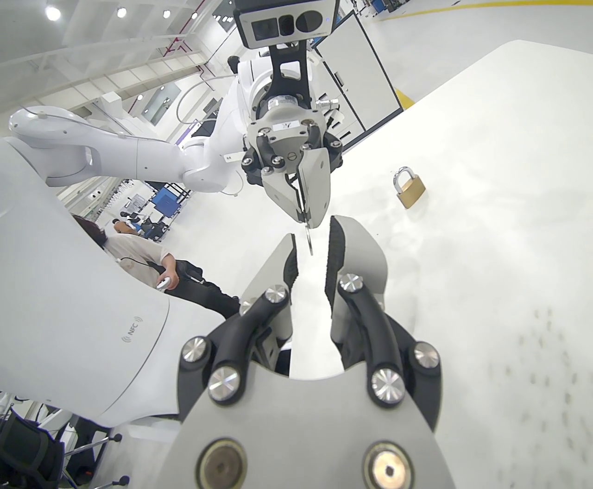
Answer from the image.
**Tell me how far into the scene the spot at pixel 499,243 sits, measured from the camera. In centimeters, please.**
Around 23.2 cm.

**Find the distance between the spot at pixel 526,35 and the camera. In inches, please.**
Maybe 56.7 in.

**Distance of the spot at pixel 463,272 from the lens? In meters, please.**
Roughly 0.238 m.

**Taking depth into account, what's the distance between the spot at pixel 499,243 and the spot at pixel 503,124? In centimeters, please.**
My estimate is 22.0 cm.

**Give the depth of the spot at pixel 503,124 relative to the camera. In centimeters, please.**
The camera is 32.2 cm from the spot at pixel 503,124.

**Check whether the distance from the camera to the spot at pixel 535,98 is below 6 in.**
Nope

